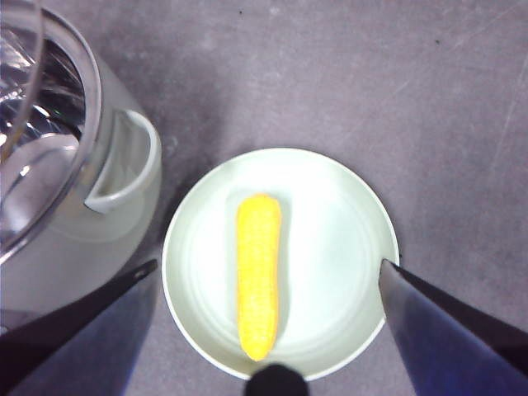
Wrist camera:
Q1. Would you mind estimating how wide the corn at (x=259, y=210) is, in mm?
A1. Close to 32 mm.

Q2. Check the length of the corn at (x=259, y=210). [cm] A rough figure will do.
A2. 13 cm or so.

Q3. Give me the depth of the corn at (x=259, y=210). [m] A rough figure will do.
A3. Maybe 0.32 m.

